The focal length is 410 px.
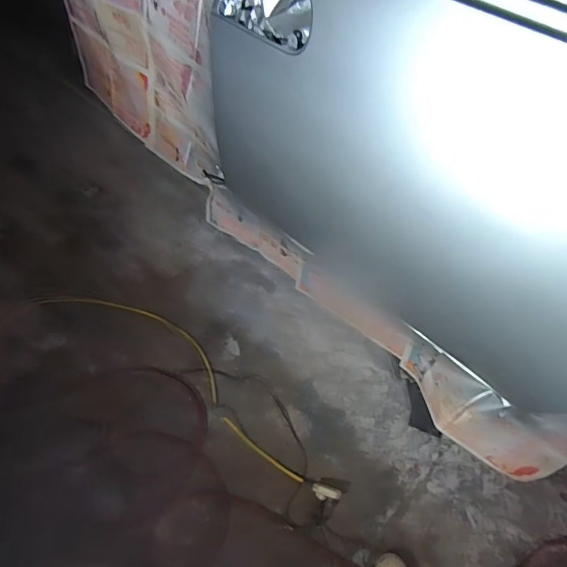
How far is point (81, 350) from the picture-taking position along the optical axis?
62.74 inches

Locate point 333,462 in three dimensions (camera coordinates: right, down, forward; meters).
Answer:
(0.168, 0.607, 1.404)

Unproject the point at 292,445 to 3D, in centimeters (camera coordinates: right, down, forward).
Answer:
(3.0, 56.3, 143.9)

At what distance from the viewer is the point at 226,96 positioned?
125.0 centimetres

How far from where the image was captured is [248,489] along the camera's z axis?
1.38 m

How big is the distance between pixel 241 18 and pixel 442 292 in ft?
3.03

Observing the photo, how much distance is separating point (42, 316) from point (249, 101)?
4.102 feet

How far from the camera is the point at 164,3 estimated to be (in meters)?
1.39

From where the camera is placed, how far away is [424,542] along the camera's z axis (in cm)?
130.4

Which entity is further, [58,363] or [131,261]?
[131,261]

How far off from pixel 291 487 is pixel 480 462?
65.0 cm

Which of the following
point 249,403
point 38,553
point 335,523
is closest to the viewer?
point 38,553

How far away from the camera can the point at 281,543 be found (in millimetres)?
1290

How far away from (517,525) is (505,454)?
10.48 inches

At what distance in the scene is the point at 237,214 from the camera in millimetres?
1752

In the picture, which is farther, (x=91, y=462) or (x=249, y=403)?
(x=249, y=403)

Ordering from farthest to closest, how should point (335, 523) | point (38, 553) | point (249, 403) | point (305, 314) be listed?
point (305, 314) > point (249, 403) > point (335, 523) > point (38, 553)

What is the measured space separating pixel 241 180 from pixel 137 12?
0.72 m

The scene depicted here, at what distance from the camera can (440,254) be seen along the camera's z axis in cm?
117.2

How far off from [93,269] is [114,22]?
1.01 meters

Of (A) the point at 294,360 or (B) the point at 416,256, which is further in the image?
(A) the point at 294,360

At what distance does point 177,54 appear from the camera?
1.48 metres

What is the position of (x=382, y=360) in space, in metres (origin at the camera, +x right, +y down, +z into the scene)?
(0.389, 0.301, 1.624)
